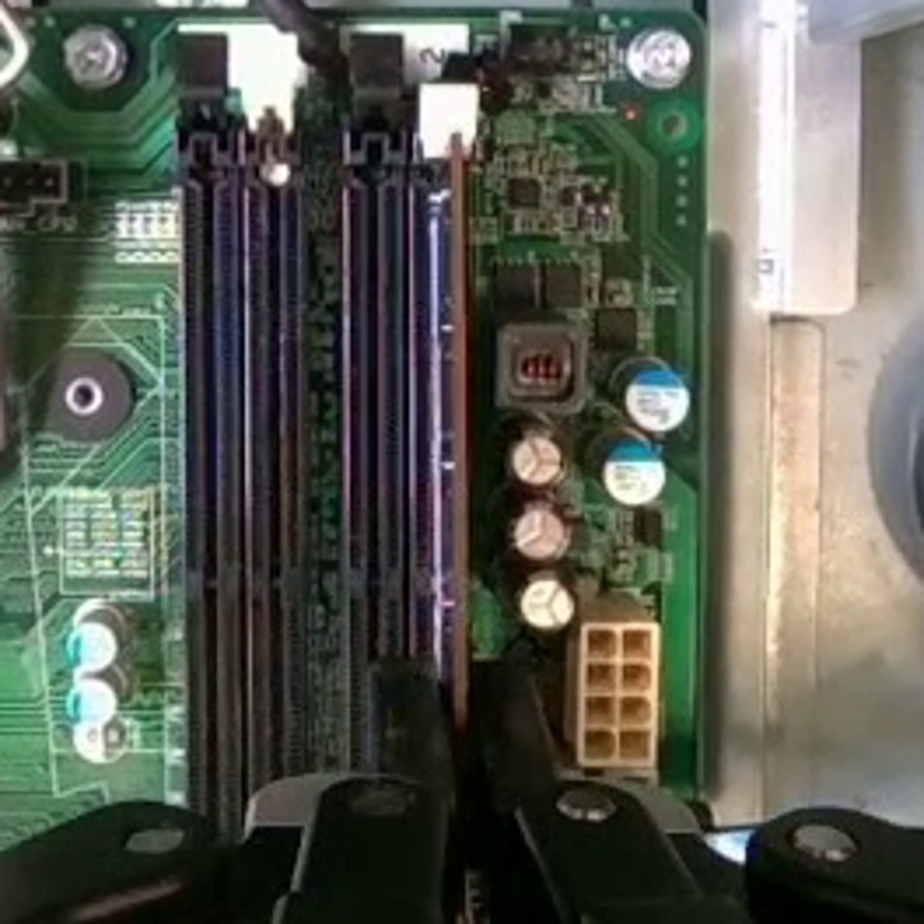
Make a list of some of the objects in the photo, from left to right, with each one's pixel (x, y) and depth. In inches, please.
- black RAM slot: [215, 152]; 6.7 in
- black RAM slot: [281, 428]; 6.7 in

